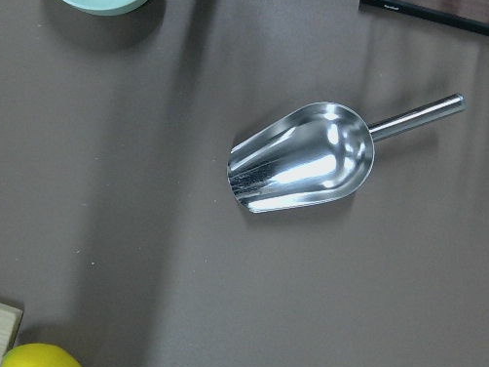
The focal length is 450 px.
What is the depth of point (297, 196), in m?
0.458
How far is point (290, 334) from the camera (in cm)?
46.6
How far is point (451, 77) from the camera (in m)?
0.489
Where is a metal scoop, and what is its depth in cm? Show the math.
Position in the image: (311, 157)
Edge pixels: (339, 104), (356, 189)
Apparent size = sqrt((356 - 339)^2 + (189 - 104)^2) = 87 px
True size ≈ 8.5 cm
Distance from the camera = focal length * true size / apparent size = 450 * 8.5 / 87 = 44.0 cm
